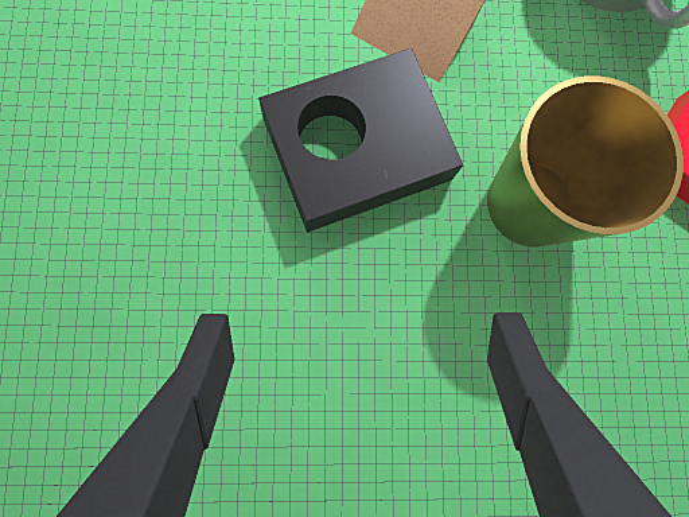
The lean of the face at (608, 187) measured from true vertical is 8°.
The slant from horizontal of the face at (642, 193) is 82°.
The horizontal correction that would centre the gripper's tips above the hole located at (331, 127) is 12.3 centimetres.
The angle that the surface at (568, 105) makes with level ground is 82°.
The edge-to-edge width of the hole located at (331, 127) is 3.9 centimetres.
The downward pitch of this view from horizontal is 79°.
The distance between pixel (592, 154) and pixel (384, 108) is 11.9 centimetres.
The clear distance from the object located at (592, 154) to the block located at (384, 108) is 1.9 centimetres.
